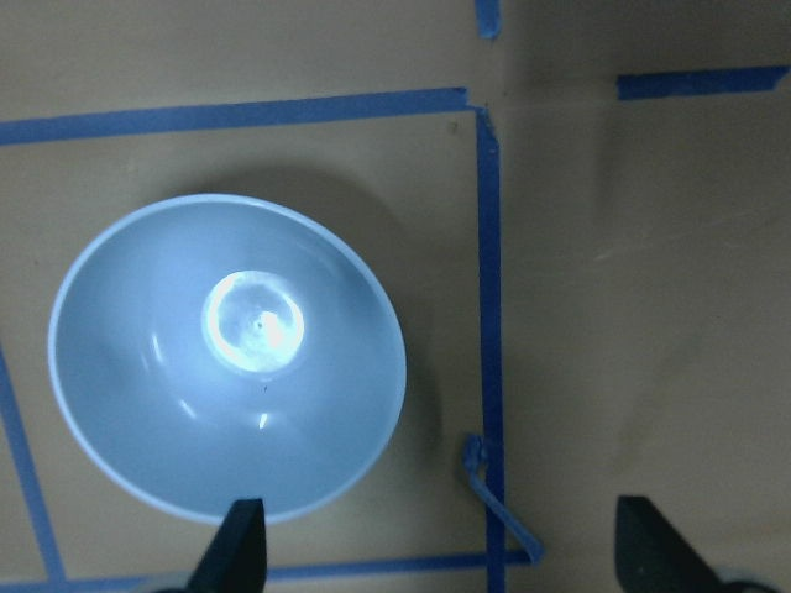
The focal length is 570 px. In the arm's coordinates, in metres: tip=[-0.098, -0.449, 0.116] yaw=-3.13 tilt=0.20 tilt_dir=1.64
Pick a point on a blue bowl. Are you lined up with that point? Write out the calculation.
Blue bowl: at (226, 345)
Spot straight below the gripper: (421, 344)
Gap right in the picture ≈ -0.092 m
Gap up in the picture ≈ 0.002 m
Picture right, in the arm's axes = (cos(yaw), sin(yaw)) = (cos(-3.13), sin(-3.13)) = (-1.000, -0.012)
Picture up, in the arm's axes = (-sin(yaw), cos(yaw)) = (0.012, -1.000)
Move = gap right × picture right + gap up × picture up = -0.092 × (-1.000, -0.012) + 0.002 × (0.012, -1.000) = (0.092, -0.001) m
New position = tip + move = (-0.098, -0.449) + (0.092, -0.001) = (-0.006, -0.450) m
Distance to move = √(0.092² + (-0.001)²) = 0.092 m
Lined up (within 0.02 m)? 0.092 ≥ 0.02, so no
